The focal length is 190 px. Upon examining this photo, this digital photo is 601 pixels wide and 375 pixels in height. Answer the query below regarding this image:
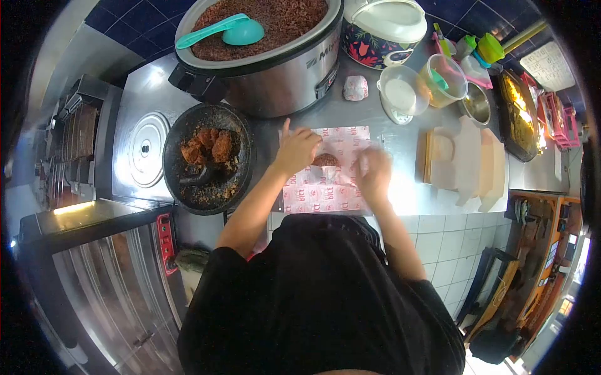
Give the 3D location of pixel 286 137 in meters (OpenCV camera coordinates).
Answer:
(-0.037, -0.119, 0.462)

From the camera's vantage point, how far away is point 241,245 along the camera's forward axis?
37.1 cm

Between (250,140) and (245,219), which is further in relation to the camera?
(250,140)

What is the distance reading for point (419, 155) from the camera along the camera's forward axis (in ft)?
1.733

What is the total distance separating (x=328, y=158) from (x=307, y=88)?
0.663 ft

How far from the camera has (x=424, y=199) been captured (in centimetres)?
54.5

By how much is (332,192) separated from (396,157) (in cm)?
23.4

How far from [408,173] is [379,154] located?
252 mm

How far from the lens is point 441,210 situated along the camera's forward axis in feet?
1.772

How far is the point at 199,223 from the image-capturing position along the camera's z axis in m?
0.632

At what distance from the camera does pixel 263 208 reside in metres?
0.407

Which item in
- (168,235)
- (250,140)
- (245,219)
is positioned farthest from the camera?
(168,235)

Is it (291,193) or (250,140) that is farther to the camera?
(291,193)

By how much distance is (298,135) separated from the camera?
18.02 inches

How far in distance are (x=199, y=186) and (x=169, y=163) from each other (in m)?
0.135

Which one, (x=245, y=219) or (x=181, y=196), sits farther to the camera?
(x=181, y=196)

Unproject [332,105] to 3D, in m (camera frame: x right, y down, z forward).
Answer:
(0.097, -0.252, 0.560)

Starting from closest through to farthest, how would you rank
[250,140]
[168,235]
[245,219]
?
[245,219]
[250,140]
[168,235]

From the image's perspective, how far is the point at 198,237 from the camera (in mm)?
633

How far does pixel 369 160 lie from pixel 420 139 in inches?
11.88

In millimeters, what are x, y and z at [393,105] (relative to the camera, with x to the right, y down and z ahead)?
(280, -246, 503)

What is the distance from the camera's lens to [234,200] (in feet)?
1.667

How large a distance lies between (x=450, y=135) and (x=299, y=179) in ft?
1.722
